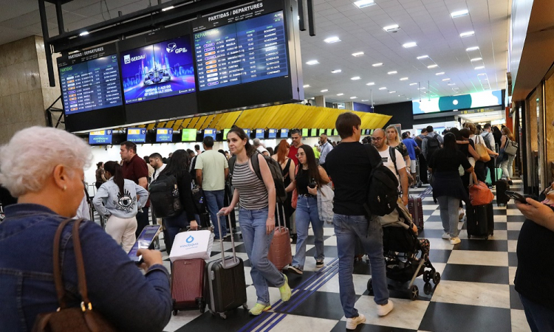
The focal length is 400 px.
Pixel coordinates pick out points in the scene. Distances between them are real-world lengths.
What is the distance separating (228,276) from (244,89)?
202 centimetres

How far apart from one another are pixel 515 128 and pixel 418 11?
7.76 meters

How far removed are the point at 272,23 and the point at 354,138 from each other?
5.59ft

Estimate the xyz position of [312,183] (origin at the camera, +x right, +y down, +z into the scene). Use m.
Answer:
(0.40, 0.20, 4.62)

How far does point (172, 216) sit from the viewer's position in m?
5.43

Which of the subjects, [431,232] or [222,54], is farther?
[431,232]

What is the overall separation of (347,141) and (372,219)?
0.65m

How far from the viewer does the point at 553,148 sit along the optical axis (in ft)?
27.2

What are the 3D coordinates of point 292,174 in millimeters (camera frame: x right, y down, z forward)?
(206, 110, 5211)

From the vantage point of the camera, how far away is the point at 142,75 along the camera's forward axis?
16.6 ft

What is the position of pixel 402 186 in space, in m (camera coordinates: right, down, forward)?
(1.48, 0.24, 4.75)

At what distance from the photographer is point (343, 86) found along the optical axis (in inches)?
891

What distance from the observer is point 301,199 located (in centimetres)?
481

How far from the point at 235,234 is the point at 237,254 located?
5.06ft

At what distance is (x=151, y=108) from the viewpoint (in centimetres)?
504

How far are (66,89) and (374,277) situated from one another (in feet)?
16.0

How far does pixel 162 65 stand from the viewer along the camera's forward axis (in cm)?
493

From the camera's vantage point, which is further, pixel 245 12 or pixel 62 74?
pixel 62 74

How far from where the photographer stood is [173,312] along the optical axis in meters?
3.81

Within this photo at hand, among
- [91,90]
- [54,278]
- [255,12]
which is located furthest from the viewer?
[91,90]

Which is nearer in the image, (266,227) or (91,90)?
(266,227)

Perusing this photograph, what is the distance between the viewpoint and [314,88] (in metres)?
22.2

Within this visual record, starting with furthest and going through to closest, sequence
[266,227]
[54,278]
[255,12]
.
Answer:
[255,12]
[266,227]
[54,278]
